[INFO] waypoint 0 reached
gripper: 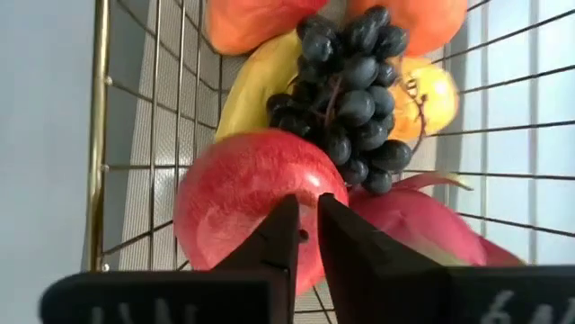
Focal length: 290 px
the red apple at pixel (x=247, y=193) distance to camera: 11 centimeters.
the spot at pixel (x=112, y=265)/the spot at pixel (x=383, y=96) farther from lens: The spot at pixel (x=112, y=265).
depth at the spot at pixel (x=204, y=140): 22 centimeters.
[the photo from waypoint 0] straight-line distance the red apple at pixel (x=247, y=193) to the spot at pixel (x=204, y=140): 12 centimeters.
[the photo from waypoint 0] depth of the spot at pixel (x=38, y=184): 20 centimeters.
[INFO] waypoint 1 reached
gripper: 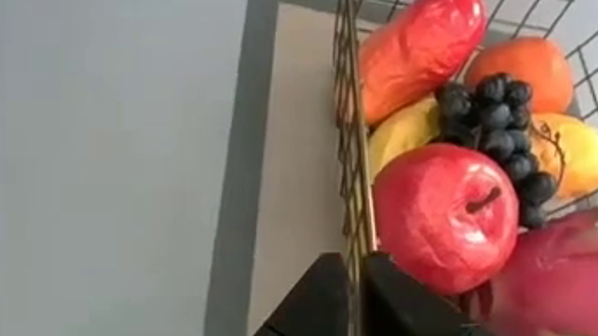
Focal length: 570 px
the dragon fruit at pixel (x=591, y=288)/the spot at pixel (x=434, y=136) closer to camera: The dragon fruit at pixel (x=591, y=288).
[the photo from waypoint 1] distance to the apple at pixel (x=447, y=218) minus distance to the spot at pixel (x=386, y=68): -10 centimeters.
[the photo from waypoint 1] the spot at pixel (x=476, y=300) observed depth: 34 centimeters.
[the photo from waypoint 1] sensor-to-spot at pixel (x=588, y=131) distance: 37 centimeters.
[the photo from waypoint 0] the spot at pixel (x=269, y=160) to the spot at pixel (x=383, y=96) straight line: 8 centimeters.
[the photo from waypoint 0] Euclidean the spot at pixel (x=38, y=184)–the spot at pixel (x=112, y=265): 7 centimeters.
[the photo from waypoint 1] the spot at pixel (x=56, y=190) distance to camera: 34 centimeters.
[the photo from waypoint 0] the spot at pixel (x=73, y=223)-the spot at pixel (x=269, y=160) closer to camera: The spot at pixel (x=269, y=160).
